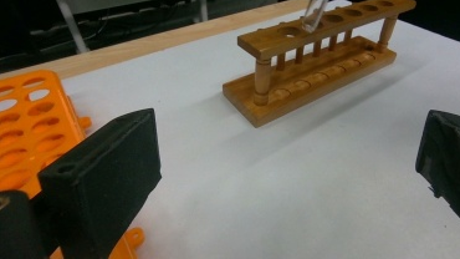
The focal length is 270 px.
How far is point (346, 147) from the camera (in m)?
0.257
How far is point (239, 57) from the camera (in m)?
0.377
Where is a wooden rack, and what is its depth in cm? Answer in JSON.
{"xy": [318, 59], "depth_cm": 35.1}
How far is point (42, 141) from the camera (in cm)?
18.8
